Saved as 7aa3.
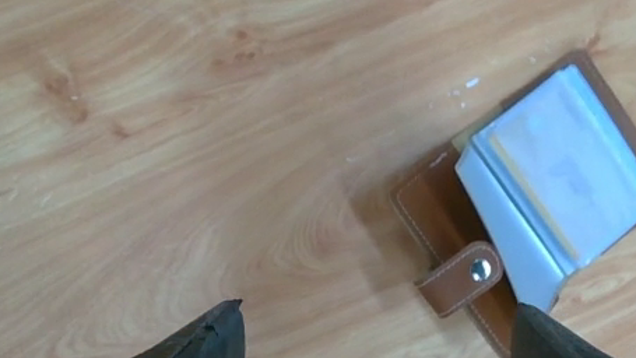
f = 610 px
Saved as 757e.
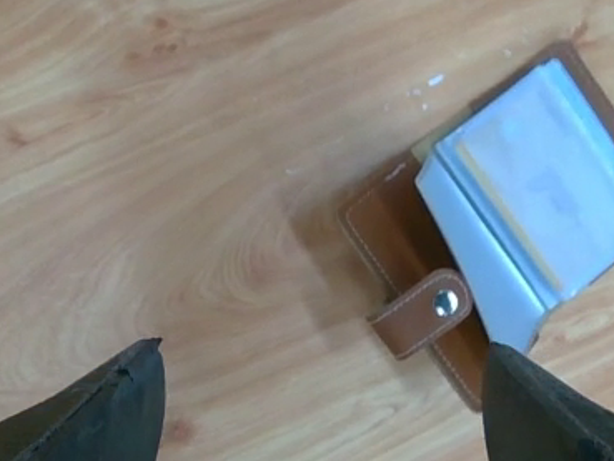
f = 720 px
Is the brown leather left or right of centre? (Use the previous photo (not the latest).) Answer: Right
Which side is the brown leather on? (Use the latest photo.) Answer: Right
